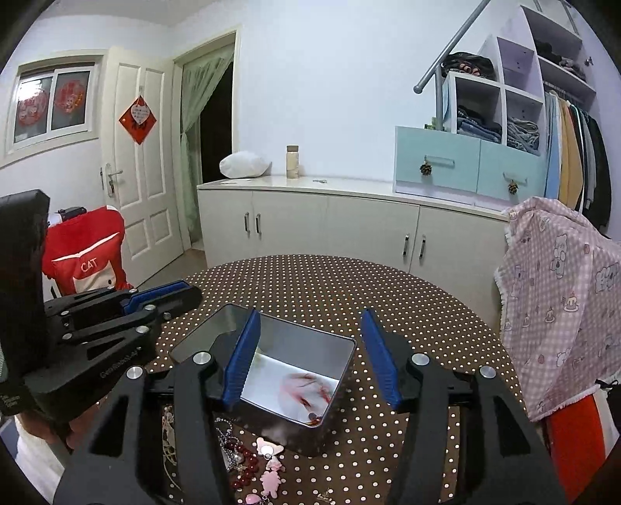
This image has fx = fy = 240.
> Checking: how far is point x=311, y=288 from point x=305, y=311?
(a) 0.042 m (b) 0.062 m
(b) 0.062 m
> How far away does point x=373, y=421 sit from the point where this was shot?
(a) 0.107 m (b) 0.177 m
(b) 0.177 m
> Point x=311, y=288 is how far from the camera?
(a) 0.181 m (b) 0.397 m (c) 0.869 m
(b) 0.397 m
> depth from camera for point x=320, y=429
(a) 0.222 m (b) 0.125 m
(b) 0.125 m
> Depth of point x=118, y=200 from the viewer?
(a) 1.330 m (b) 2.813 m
(a) 1.330 m
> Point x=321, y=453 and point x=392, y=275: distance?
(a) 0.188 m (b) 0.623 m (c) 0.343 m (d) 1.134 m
(c) 0.343 m
